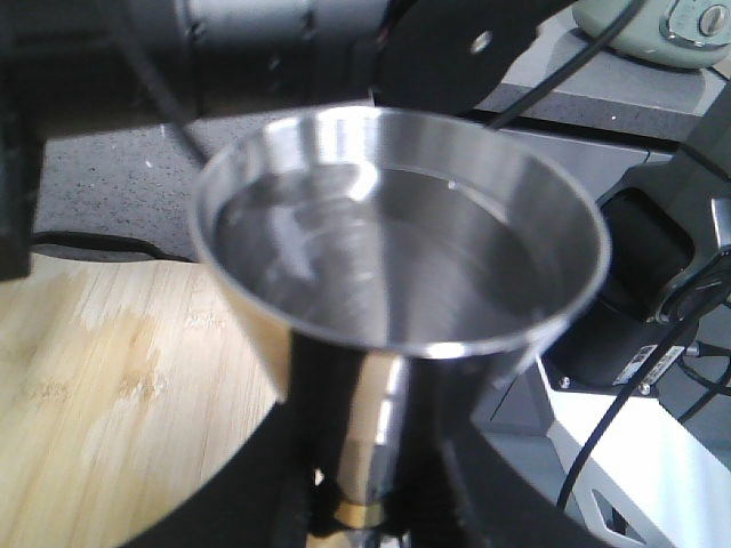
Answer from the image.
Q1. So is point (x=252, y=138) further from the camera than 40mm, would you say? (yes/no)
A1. yes

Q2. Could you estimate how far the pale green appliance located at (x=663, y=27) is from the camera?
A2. 784mm

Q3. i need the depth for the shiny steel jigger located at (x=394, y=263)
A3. 112mm

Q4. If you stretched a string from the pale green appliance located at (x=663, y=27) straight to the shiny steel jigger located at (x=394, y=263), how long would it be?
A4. 843mm

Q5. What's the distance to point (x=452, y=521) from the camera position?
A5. 72mm

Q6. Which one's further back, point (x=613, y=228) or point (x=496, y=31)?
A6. point (x=613, y=228)

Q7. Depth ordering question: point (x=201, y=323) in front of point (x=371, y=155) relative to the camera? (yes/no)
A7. no

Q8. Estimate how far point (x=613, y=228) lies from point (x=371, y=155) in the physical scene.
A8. 335mm

